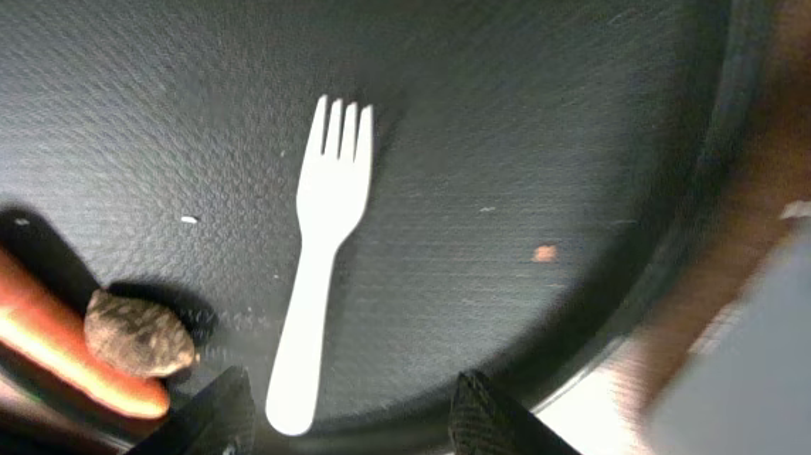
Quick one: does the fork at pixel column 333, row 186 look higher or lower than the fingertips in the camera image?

The fork at pixel column 333, row 186 is higher in the camera image.

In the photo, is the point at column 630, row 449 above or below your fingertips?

The point at column 630, row 449 appears below the fingertips in the photo.

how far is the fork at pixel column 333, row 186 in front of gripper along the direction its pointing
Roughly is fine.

0.10 m in the pointing direction.

